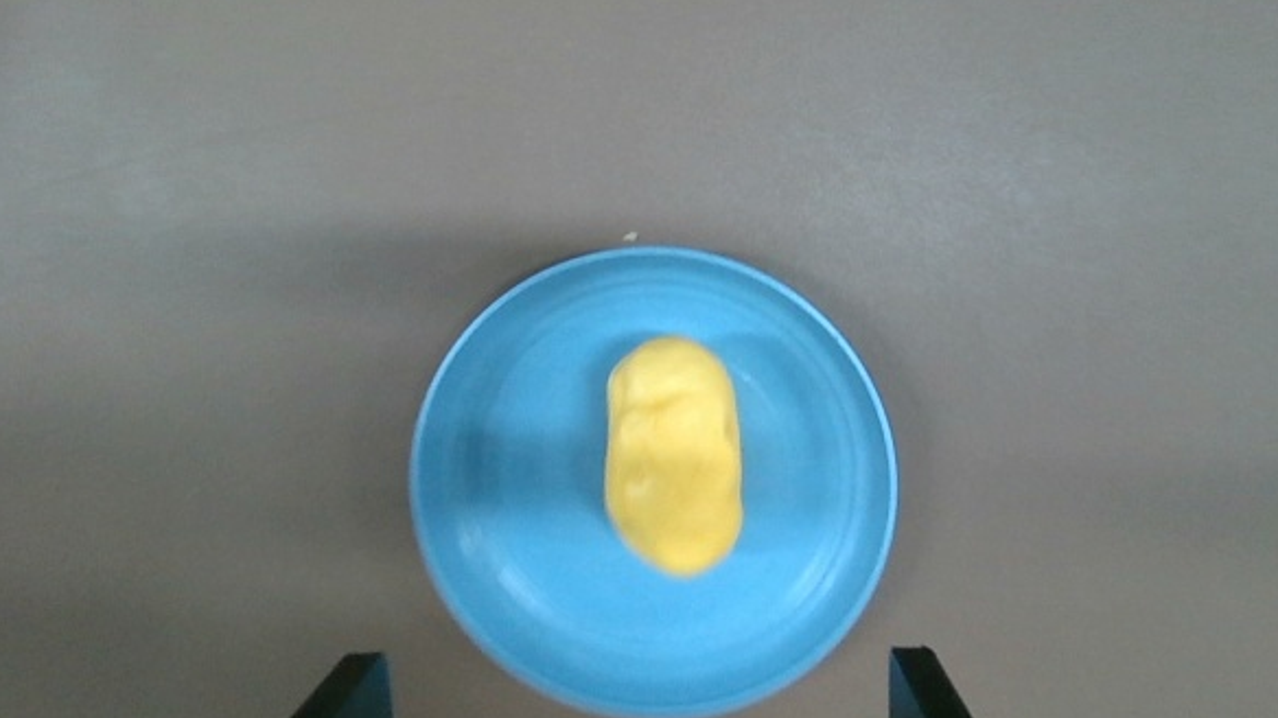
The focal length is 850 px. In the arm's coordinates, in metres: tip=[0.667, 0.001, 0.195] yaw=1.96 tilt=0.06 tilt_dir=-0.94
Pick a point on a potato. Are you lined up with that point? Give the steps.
Potato: pixel (675, 454)
Where the gripper would land: (690, 464)
Offset right in the picture ≈ -0.005 m
Offset up in the picture ≈ 0.004 m
Picture right, in the arm's axes = (cos(yaw), sin(yaw)) = (cos(1.96), sin(1.96)) = (-0.379, 0.925)
Picture up, in the arm's axes = (-sin(yaw), cos(yaw)) = (-0.925, -0.379)
Move = offset right × picture right + offset up × picture up = -0.005 × (-0.379, 0.925) + 0.004 × (-0.925, -0.379) = (-0.002, -0.006) m
Target = tip + move = (0.667, 0.001) + (-0.002, -0.006) = (0.665, -0.005) m
Distance to move = √((-0.002)² + (-0.006)²) = 0.006 m
Lined up (within 0.02 m)? 0.006 < 0.02, so yes
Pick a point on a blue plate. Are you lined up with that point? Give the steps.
Blue plate: pixel (497, 552)
Where the gripper would land: (690, 464)
Offset right in the picture ≈ -0.086 m
Offset up in the picture ≈ -0.049 m
Picture right, in the arm's axes = (cos(yaw), sin(yaw)) = (cos(1.96), sin(1.96)) = (-0.379, 0.925)
Picture up, in the arm's axes = (-sin(yaw), cos(yaw)) = (-0.925, -0.379)
Move = offset right × picture right + offset up × picture up = -0.086 × (-0.379, 0.925) + (-0.049) × (-0.925, -0.379) = (0.078, -0.061) m
Target = tip + move = (0.667, 0.001) + (0.078, -0.061) = (0.745, -0.060) m
Distance to move = √(0.078² + (-0.061)²) = 0.099 m
Lined up (within 0.02 m)? 0.099 ≥ 0.02, so no
